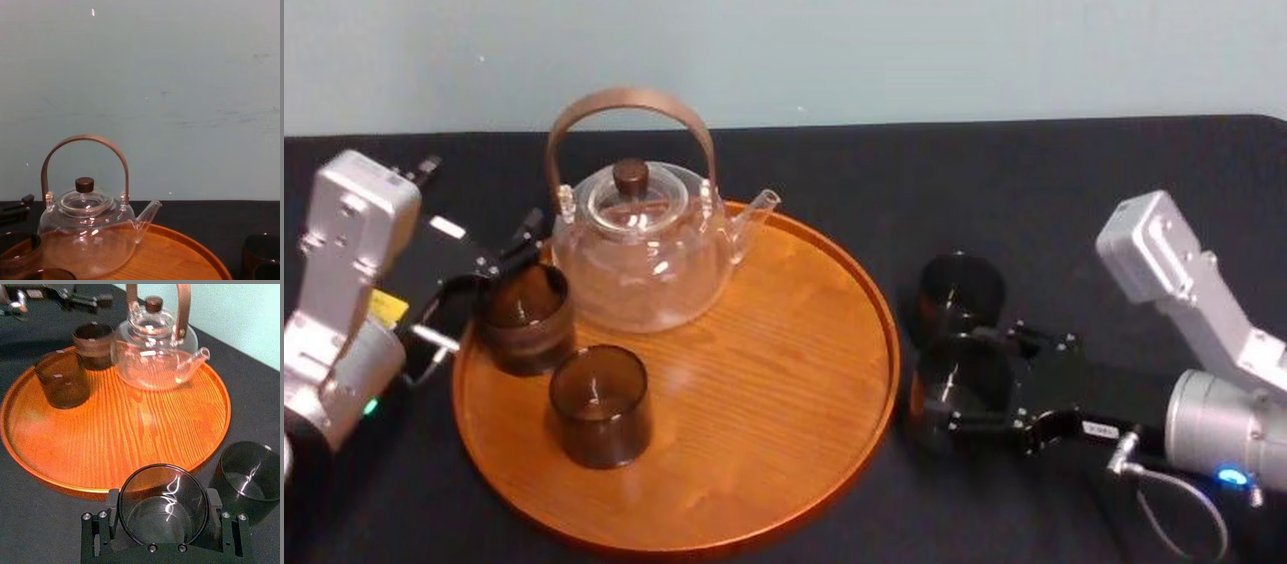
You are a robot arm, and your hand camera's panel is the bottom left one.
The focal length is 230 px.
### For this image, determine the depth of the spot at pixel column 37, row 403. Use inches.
14.1 in

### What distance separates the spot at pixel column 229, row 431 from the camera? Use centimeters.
31.1 cm

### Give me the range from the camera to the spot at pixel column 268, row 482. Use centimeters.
23.3 cm

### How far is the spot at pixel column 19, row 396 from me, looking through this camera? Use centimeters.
36.9 cm

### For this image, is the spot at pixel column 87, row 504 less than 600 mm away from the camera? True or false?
true

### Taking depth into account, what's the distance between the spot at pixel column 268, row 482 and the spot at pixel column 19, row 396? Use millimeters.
366 mm

